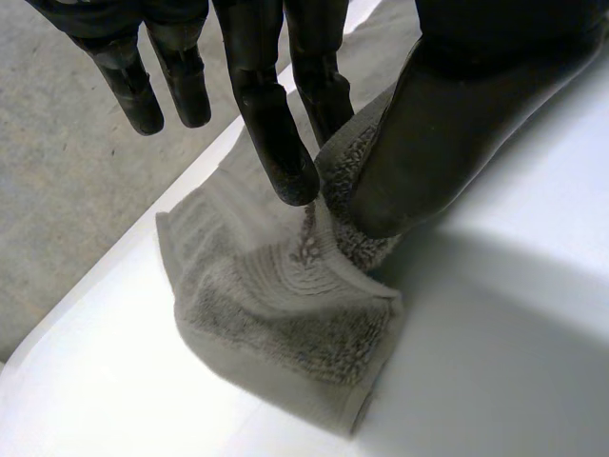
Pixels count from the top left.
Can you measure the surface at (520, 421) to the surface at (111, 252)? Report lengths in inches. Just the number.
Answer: 23.9
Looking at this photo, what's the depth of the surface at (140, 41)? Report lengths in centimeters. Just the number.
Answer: 57.8
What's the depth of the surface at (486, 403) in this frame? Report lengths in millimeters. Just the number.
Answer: 114
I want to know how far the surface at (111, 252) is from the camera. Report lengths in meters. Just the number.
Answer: 0.589
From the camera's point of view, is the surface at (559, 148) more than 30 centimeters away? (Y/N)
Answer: N
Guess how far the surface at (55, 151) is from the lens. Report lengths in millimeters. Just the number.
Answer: 559
